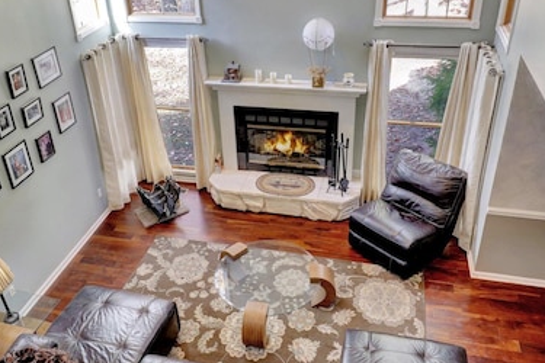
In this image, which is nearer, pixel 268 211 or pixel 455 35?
pixel 455 35

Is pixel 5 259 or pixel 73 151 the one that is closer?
pixel 5 259

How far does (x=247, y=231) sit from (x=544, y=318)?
10.4 ft

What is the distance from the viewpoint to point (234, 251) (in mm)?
5089

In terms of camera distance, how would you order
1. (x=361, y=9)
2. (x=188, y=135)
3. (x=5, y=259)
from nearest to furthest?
(x=5, y=259) → (x=361, y=9) → (x=188, y=135)

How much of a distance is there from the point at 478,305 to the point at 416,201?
46.0 inches

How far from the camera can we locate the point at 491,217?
502 centimetres

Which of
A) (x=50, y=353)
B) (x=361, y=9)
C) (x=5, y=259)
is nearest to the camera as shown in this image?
(x=50, y=353)

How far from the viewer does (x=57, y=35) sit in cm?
506

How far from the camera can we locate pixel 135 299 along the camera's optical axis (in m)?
4.30

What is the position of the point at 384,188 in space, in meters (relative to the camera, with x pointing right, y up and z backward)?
(1.36, -0.07, -6.19)

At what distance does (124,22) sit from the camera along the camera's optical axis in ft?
20.0

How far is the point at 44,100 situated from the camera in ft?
16.3

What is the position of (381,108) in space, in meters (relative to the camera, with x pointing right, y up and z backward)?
(1.25, 0.86, -5.79)

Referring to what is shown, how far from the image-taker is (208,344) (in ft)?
15.2

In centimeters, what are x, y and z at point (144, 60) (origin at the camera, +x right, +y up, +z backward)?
(-165, 156, -623)

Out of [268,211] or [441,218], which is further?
[268,211]

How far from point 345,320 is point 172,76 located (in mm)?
3784

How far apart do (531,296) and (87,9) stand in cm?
577

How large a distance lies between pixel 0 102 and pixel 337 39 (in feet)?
11.8

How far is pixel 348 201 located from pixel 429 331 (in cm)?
186

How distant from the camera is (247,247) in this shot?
5.37 meters

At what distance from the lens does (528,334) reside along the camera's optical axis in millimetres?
4733
